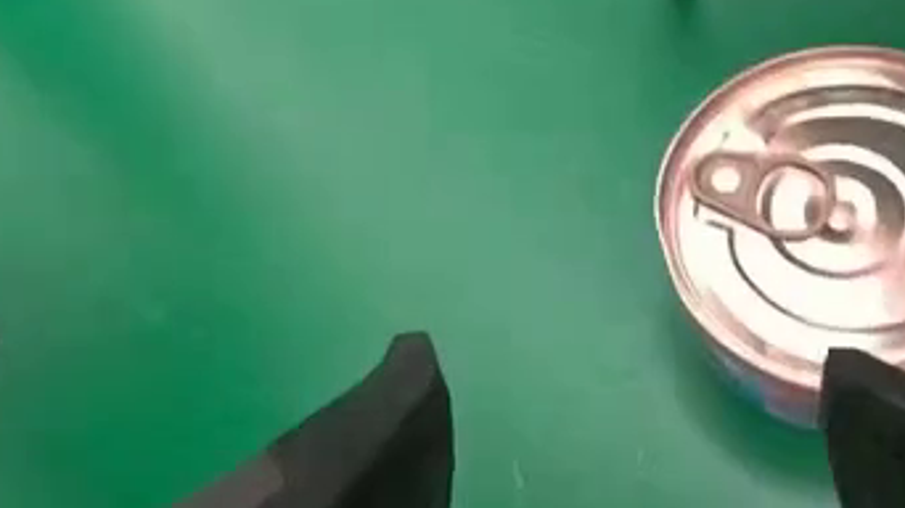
Question: Estimate depth: the gold-lidded tin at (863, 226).
Answer: 185 millimeters

Question: Left of the end effector or right of it, where's the gold-lidded tin?
Answer: right

